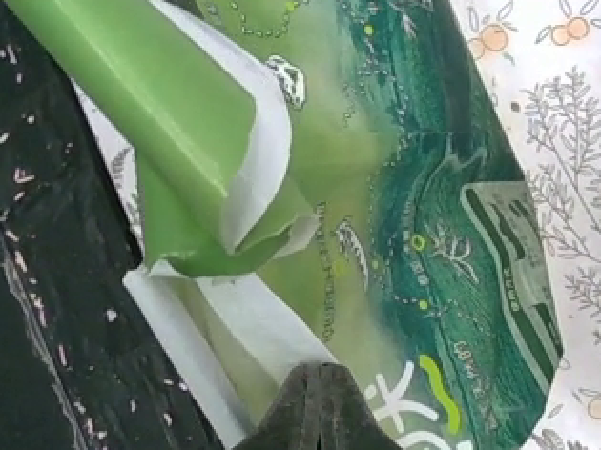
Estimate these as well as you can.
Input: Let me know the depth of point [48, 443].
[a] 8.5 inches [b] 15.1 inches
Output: [b]
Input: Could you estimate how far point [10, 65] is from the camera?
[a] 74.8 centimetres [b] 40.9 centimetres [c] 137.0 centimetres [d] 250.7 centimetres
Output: [b]
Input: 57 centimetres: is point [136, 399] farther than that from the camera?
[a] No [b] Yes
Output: [a]
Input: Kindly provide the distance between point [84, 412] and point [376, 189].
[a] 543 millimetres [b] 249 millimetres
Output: [b]
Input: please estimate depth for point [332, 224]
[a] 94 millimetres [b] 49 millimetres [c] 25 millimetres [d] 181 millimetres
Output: [d]
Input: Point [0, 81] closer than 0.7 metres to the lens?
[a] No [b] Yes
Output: [b]
